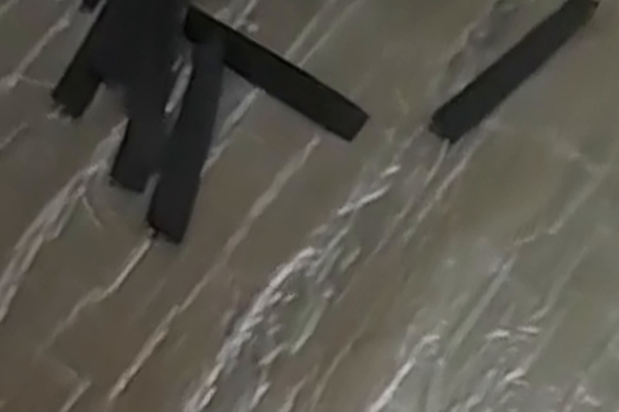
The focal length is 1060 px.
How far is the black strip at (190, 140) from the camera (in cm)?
44.0
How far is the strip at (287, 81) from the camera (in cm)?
45.1
